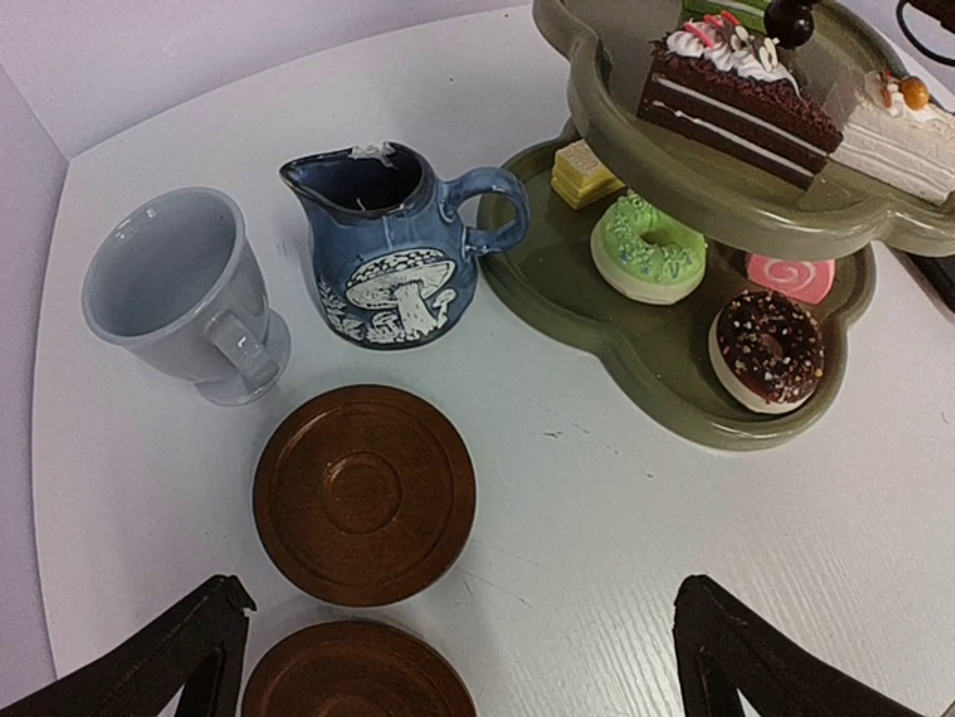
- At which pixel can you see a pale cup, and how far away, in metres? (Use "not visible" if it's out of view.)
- x=179, y=292, 0.235 m
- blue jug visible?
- yes
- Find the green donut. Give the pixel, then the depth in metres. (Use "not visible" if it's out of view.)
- x=649, y=247, 0.259 m
